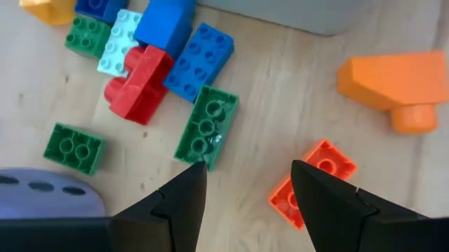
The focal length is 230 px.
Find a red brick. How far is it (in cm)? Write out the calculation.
Location: (140, 82)
Edges: (120, 115), (161, 50)
Apparent size = √((161 − 120)² + (115 − 50)²) = 77 px
Physical size ≈ 6.1 cm
Depth = focal length × physical size ÷ apparent size = 230 × 6.1 ÷ 77 = 18.2 cm
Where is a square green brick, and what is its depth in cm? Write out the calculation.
Location: (74, 148)
Edges: (50, 139), (101, 158)
Apparent size = √((101 − 50)² + (158 − 139)²) = 54 px
Physical size ≈ 4.7 cm
Depth = focal length × physical size ÷ apparent size = 230 × 4.7 ÷ 54 = 20.0 cm
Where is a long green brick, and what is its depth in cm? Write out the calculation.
Location: (208, 126)
Edges: (188, 120), (227, 135)
Apparent size = √((227 − 188)² + (135 − 120)²) = 42 px
Physical size ≈ 3.2 cm
Depth = focal length × physical size ÷ apparent size = 230 × 3.2 ÷ 42 = 17.5 cm
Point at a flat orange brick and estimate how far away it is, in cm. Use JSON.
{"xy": [338, 163], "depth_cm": 16.4}
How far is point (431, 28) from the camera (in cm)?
18.9
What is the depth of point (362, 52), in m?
0.19
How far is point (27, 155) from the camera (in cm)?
21.4
